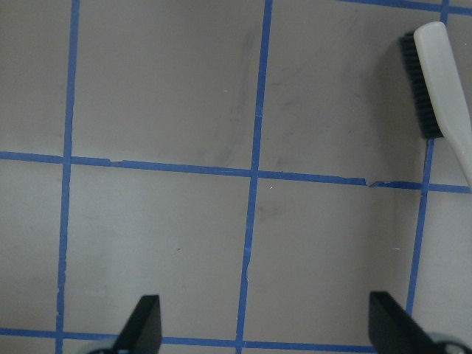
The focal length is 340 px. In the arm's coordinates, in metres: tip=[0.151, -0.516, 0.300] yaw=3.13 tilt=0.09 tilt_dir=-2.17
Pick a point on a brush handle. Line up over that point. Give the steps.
Brush handle: pixel (431, 40)
Spot straight below the gripper: (237, 215)
Error right in the image ≈ 0.233 m
Error up in the image ≈ 0.214 m
Image right, in the arm's axes = (cos(yaw), sin(yaw)) = (cos(3.13), sin(3.13)) = (-1.000, 0.012)
Image up, in the arm's axes = (-sin(yaw), cos(yaw)) = (-0.012, -1.000)
Move = error right · image right + error up · image up = 0.233 · (-1.000, 0.012) + 0.214 · (-0.012, -1.000) = (-0.236, -0.211) m
Target = tip + move = (0.151, -0.516) + (-0.236, -0.211) = (-0.085, -0.727) m
Distance to move = √((-0.236)² + (-0.211)²) = 0.317 m
Lined up to begin with (within 0.02 m)? 0.317 ≥ 0.02, so no
